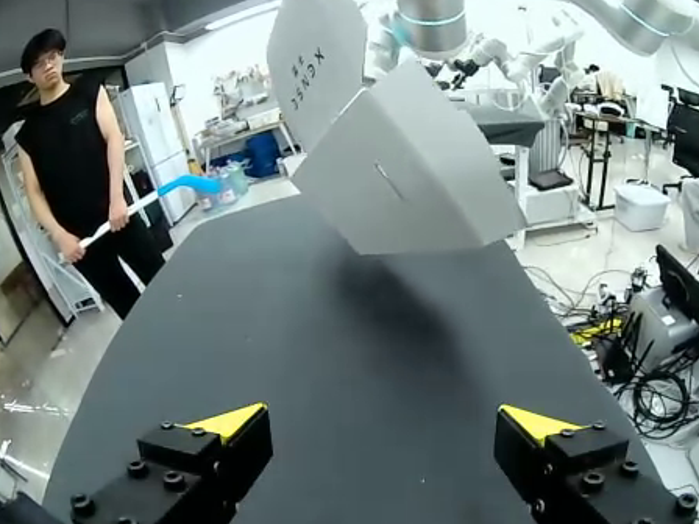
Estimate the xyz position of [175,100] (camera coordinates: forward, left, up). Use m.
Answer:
(3.422, 2.252, 2.087)

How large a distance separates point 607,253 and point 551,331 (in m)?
1.780

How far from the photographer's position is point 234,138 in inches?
163.35

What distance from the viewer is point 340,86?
0.874 feet

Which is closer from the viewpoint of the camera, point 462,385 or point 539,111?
point 462,385

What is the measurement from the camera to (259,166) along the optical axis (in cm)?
437.8

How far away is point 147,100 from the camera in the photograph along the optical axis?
3209mm

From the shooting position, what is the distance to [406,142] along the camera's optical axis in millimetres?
197

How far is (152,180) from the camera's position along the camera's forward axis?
11.361ft

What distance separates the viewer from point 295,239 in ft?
1.988

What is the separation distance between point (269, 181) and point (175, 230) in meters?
1.383

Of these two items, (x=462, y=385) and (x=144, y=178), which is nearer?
(x=462, y=385)

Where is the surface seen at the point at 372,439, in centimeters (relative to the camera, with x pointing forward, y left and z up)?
(24.5, -1.6, -14.6)

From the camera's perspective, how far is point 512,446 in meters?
0.080

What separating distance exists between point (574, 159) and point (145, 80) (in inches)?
222.31

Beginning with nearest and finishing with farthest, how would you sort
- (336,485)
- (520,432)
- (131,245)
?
(520,432) → (336,485) → (131,245)

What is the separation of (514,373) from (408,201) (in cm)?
18.1
